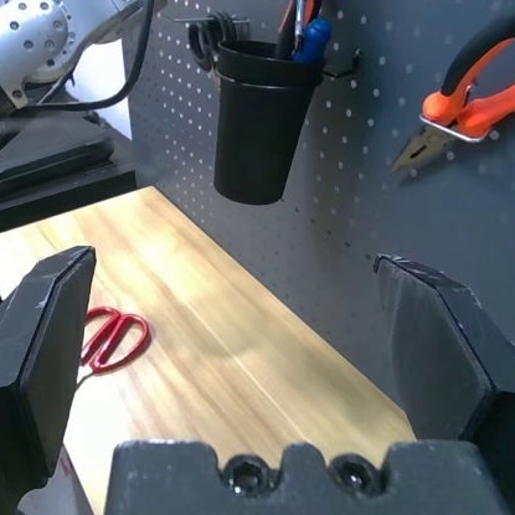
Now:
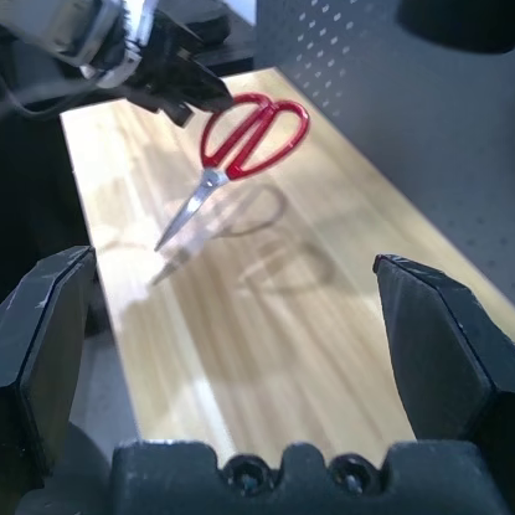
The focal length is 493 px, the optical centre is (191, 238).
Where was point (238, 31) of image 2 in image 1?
[121, 148]
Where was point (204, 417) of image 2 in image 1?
hidden
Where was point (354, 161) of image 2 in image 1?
[219, 256]
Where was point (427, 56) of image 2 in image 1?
hidden
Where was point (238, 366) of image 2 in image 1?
[149, 422]
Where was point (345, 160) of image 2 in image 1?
[212, 256]
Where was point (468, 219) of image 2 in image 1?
[296, 291]
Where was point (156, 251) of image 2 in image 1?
hidden
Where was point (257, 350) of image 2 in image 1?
[162, 408]
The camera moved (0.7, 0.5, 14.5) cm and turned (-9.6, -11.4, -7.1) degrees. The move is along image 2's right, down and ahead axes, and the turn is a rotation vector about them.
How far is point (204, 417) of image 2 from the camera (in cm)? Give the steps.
Same point in image 1: hidden, so can't triangulate
Estimated depth ≈ 31.3 cm
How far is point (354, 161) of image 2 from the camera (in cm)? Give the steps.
Same point in image 1: (219, 256)
Lens distortion: small
Corrected for the turn = (219, 256) rotated by (9.6, 11.4, 7.1) degrees = (323, 182)
Parallax in x = 323 − 354 = -31 px
Pixels from centre = 323 − 191 = 132 px
Depth = (focal length × move right − pixels from centre × move ahead) ÷ parallax = (493 × 0.7 − 132 × 14.5) ÷ (-31) = (345.1 − 1914) ÷ (-31) = -1568.9 ÷ (-31) = 50.6 cm
